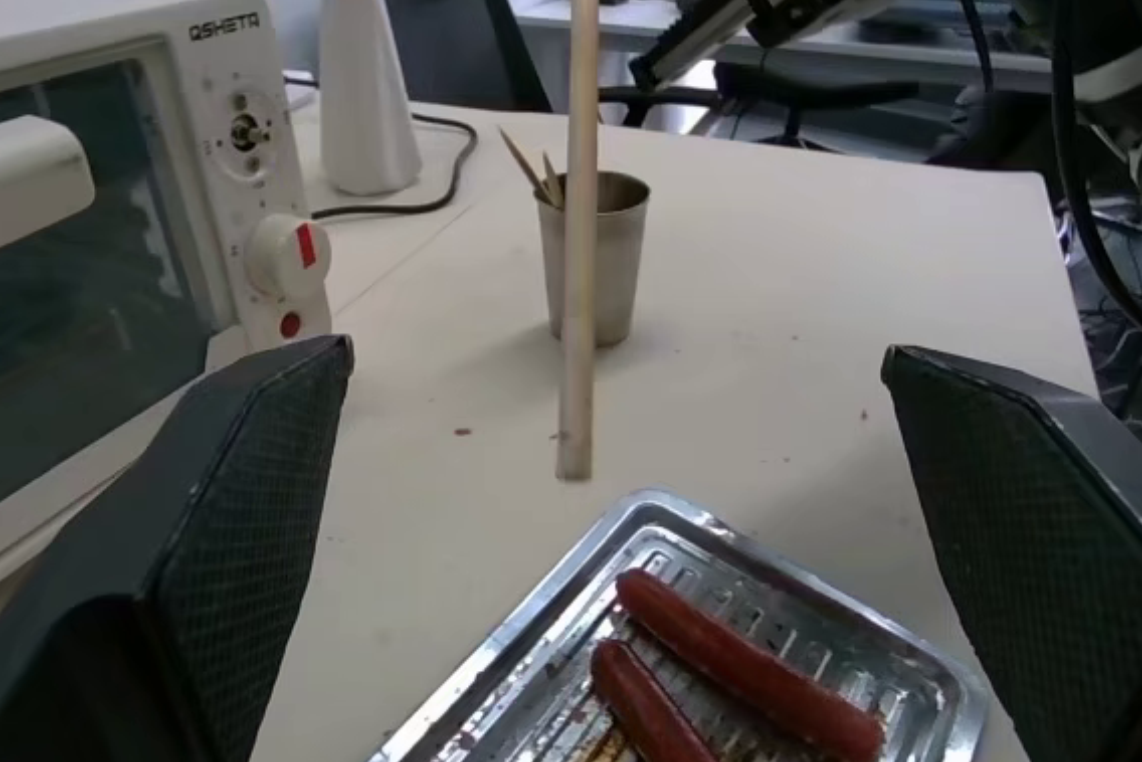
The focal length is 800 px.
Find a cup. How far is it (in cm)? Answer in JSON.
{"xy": [620, 196], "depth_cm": 44.0}
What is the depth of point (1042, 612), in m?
0.071
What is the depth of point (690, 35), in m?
0.214
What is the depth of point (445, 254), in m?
0.566
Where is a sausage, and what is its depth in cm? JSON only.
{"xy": [809, 710], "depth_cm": 24.1}
